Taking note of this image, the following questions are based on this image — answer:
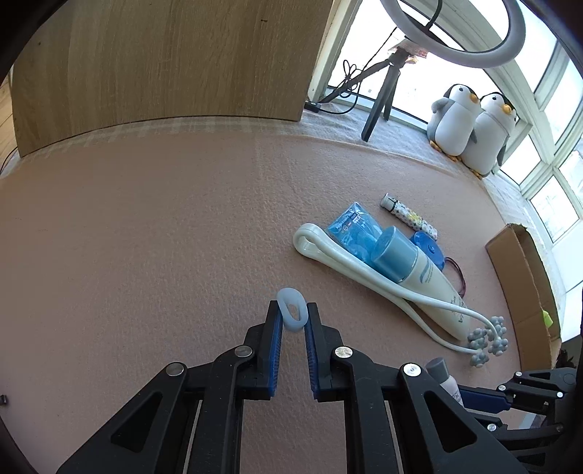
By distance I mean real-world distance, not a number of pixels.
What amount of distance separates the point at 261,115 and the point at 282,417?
1.142ft

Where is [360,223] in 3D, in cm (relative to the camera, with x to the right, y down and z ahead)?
(6.4, -2.3, 20.3)

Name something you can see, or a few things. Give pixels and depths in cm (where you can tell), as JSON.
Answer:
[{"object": "pink mat", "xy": [145, 237], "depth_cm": 15.1}, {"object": "pale blue ring", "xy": [291, 310]}]

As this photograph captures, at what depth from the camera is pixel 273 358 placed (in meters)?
0.077

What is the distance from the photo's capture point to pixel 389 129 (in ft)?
1.339

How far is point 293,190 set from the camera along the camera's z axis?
8.51 inches

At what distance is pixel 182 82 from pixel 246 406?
13.96 inches

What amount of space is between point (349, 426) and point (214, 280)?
5.01 inches

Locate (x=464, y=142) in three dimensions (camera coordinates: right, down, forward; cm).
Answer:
(45.3, -28.1, 41.3)

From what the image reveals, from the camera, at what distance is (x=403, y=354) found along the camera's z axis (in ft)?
0.503

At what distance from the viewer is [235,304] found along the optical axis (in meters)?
0.146

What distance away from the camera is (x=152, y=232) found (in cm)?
15.6

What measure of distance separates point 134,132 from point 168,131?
5.5 centimetres

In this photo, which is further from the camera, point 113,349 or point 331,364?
point 113,349

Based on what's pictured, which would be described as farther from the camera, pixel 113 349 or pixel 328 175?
pixel 328 175

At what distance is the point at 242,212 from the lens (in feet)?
0.614

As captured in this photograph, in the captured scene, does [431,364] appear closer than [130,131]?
Yes

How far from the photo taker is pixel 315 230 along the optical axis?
0.168 meters
